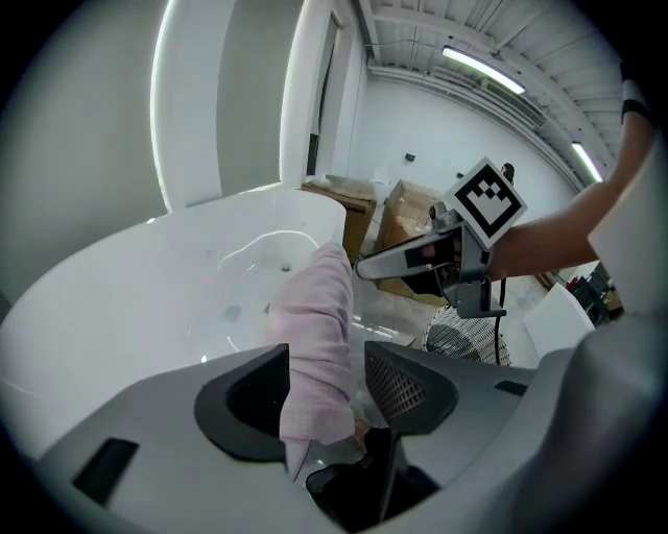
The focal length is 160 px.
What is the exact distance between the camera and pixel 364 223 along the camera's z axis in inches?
36.96

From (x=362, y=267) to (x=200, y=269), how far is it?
2.309ft

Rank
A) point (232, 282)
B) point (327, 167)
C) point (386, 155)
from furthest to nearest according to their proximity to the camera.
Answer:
1. point (386, 155)
2. point (327, 167)
3. point (232, 282)

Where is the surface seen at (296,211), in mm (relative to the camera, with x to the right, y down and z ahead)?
(-213, -341, 904)

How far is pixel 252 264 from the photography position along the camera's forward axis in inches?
33.03

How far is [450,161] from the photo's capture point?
2.34m

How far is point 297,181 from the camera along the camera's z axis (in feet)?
4.22

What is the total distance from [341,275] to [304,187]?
0.82 meters

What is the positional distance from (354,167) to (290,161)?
2.21 metres

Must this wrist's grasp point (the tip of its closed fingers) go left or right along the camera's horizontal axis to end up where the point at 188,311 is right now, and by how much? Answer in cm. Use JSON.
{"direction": "left", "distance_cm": 58.1}

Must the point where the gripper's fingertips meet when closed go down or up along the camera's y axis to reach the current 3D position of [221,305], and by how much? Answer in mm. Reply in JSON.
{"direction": "down", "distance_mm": 114}

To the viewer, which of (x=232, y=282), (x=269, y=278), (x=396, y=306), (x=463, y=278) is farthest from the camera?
(x=396, y=306)

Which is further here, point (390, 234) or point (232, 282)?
point (390, 234)

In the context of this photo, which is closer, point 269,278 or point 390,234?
point 269,278

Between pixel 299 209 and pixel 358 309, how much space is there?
27.55 inches

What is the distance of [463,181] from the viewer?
4.42 inches

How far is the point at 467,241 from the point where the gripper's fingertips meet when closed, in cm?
14.2

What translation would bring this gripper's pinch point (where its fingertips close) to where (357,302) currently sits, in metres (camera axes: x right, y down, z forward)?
(0.147, 0.166, 0.841)

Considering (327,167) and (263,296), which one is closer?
(263,296)

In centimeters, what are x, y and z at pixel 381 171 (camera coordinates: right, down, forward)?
(96.5, -189.6, 274.2)

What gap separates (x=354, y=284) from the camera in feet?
3.50

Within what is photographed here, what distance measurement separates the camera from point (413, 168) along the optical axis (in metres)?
2.65

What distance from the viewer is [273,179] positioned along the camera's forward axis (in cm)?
121.5

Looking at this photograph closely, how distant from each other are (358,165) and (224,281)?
3240 millimetres

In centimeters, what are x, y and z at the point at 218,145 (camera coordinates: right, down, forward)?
(-61.0, -65.8, 60.6)

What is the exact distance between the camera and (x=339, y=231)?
47.4 cm

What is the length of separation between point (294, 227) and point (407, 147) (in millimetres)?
3084
